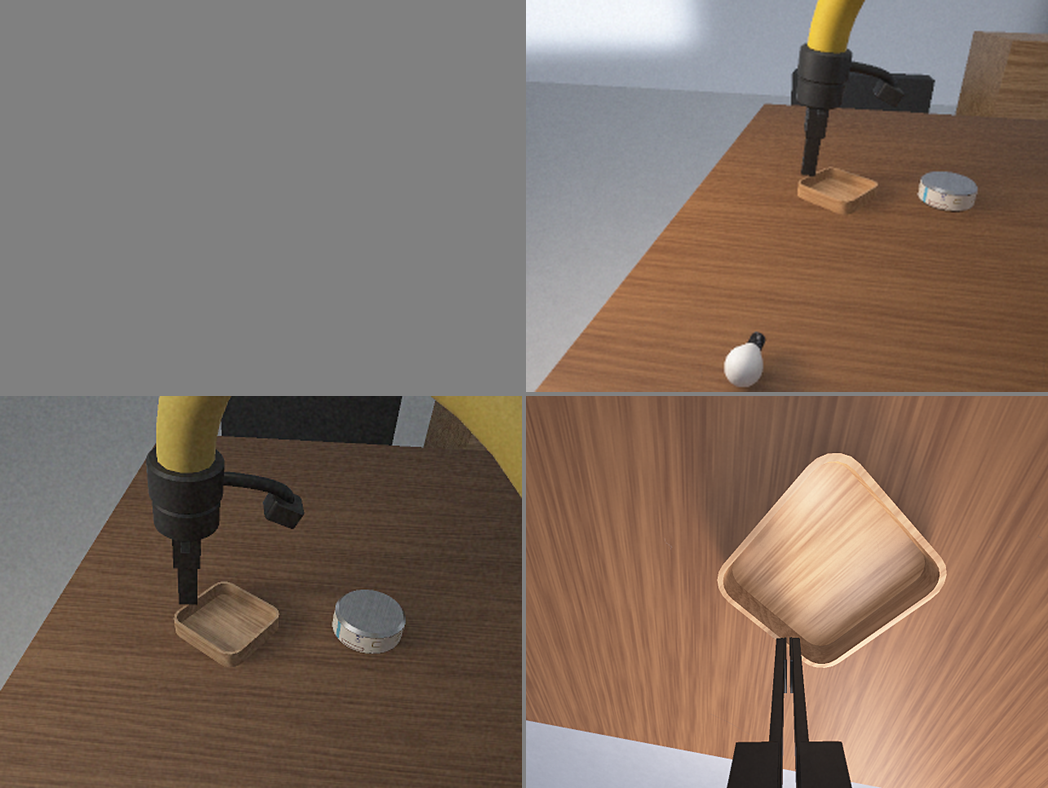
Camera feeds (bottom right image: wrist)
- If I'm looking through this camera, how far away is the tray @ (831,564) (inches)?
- 6.2 inches
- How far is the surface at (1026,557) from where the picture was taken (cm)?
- 14.7 centimetres
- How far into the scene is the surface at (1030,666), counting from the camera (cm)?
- 18.0 centimetres
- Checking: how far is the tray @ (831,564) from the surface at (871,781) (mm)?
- 247 millimetres
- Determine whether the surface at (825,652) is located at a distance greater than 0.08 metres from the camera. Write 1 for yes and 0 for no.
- 1
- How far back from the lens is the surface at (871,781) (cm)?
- 26.0 centimetres
